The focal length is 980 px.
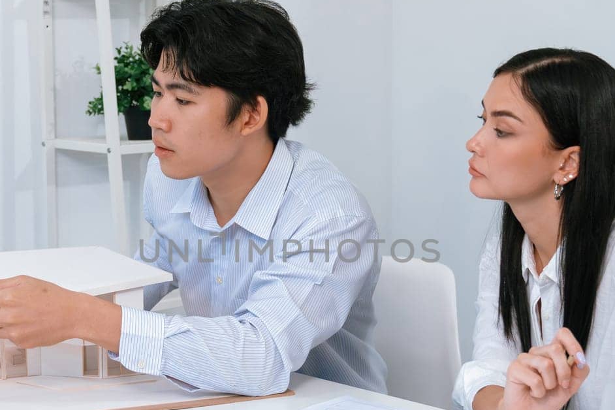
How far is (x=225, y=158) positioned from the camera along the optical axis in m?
1.79

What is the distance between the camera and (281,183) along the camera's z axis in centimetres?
180

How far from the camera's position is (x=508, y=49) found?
3114 millimetres

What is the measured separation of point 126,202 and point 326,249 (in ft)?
4.42

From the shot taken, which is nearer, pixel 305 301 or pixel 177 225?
pixel 305 301

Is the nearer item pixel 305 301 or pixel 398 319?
pixel 305 301

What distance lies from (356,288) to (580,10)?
1.55 meters

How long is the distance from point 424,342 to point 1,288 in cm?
90

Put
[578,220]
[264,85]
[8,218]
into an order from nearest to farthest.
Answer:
[578,220], [264,85], [8,218]

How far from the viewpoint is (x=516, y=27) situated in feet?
10.1

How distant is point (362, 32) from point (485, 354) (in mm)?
2035

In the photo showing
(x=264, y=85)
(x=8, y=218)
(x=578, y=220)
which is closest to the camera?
(x=578, y=220)

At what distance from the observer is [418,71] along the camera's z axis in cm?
344

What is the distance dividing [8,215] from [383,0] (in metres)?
1.54

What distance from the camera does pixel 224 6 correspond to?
1.82 m

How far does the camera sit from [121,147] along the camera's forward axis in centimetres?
260

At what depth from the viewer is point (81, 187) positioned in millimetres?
2840

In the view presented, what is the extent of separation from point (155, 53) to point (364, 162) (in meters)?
1.71

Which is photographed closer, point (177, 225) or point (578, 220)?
point (578, 220)

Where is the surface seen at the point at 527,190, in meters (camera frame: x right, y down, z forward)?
(0.35, -0.02, 1.58)

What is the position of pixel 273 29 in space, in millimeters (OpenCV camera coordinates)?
(-63, -326, 1840)

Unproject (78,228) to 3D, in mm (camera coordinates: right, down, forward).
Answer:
(-666, 69, 2848)

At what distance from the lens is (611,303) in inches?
59.7
